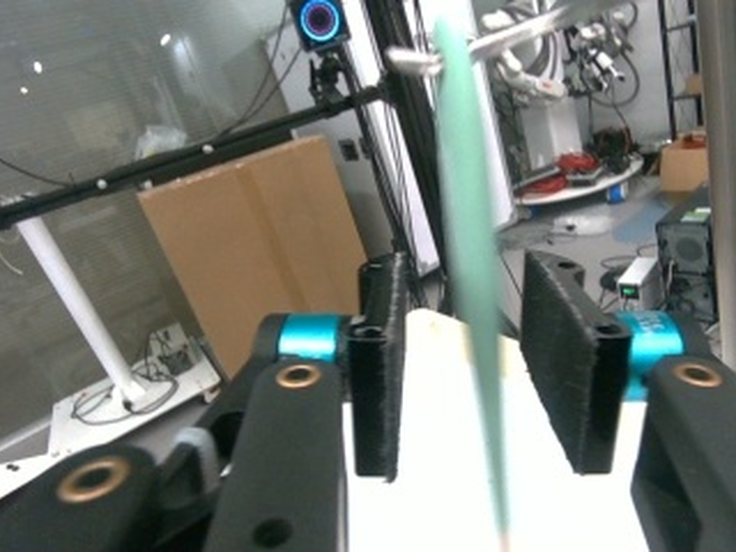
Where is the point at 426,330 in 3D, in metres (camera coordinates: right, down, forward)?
(0.098, 0.088, 0.812)

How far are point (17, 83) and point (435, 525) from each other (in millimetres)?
2464

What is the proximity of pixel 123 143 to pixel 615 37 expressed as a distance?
8.972ft

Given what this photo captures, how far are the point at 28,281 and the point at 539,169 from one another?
275.0 centimetres

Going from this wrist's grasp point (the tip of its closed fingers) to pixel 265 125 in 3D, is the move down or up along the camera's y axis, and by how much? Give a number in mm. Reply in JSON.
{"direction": "up", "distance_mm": 393}

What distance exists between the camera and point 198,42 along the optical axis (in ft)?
7.987

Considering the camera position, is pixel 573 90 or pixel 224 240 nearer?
pixel 224 240

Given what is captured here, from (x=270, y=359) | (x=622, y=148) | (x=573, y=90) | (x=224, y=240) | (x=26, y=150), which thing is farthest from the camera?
(x=622, y=148)

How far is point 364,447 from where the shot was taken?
3.40 inches

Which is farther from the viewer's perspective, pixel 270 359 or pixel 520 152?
pixel 520 152

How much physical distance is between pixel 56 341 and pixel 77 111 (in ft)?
3.335

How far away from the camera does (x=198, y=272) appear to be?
6.351 feet

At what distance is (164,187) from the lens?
1.898 meters

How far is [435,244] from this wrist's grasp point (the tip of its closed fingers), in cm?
154.1

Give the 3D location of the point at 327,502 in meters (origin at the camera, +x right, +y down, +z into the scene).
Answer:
(-0.004, 0.023, 0.051)

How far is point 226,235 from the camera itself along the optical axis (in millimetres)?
1948

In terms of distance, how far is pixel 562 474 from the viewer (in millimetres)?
463

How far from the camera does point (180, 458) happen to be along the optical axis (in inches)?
2.51

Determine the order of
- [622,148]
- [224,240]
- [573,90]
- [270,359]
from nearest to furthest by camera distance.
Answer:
[270,359]
[224,240]
[573,90]
[622,148]

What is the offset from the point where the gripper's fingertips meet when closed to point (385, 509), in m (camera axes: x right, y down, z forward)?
(-0.001, 0.227, 0.391)

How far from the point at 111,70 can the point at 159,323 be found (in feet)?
3.807

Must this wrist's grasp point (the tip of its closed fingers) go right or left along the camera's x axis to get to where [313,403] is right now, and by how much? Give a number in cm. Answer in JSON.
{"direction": "left", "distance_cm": 2.6}

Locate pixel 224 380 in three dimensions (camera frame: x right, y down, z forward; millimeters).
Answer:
(-588, 434, 2129)

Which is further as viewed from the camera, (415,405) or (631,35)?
(631,35)

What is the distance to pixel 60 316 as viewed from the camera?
2.349m

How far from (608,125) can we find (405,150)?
2274mm

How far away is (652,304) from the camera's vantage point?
1.677 meters
